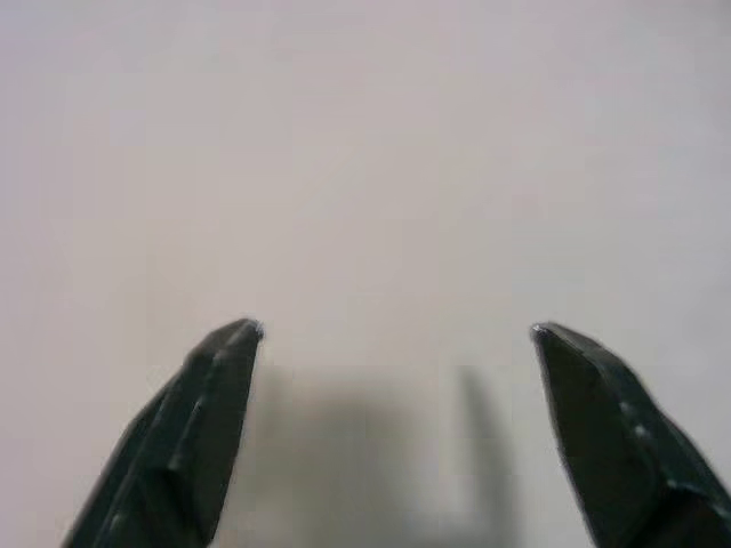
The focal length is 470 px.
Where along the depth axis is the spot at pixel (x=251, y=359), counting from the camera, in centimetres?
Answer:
I'd say 10.2 cm.
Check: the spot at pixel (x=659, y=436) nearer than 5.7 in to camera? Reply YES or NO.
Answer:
YES
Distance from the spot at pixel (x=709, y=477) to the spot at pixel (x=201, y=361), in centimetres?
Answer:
Around 7.9 cm, point to point.
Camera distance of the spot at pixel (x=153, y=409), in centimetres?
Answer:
Estimated at 7.3 cm.
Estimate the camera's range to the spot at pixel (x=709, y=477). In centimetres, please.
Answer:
Looks like 6.4 cm.
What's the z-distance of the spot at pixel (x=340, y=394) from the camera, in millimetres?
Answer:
The spot at pixel (x=340, y=394) sits about 154 mm away.
